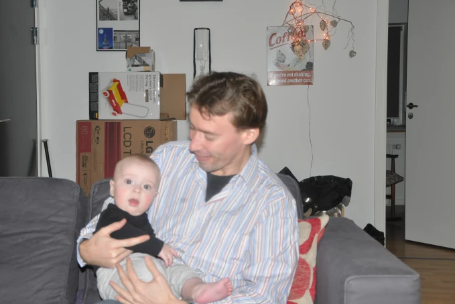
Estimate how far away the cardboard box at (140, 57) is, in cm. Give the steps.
Edges: (125, 58), (155, 58)
Real size ~ 24.2 cm
Size in pixels = 155 - 125 = 30 px
Focal length ~ 500 px
Depth = focal length * real size / size in pixels = 500 * 24.2 / 30 = 403.3 cm
